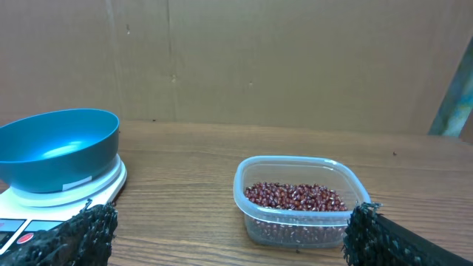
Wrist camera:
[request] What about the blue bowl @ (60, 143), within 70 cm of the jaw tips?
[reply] yep
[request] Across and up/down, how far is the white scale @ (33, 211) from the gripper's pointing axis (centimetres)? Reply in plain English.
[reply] Aligning the claw with the white scale @ (33, 211) in the gripper's frame takes 26.0 cm to the left and 15.0 cm down.
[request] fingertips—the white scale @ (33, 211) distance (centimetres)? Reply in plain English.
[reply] The white scale is located 34.2 cm from the end effector's fingertips.
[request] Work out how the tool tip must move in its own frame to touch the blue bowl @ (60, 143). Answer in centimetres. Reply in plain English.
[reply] Using the gripper's own axes, the move from the fingertips to the blue bowl @ (60, 143) is 29.7 cm to the left, 11.5 cm down and 28.5 cm forward.
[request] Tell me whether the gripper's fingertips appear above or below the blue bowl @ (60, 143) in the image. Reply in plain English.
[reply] The gripper's fingertips appear below the blue bowl @ (60, 143) in the image.
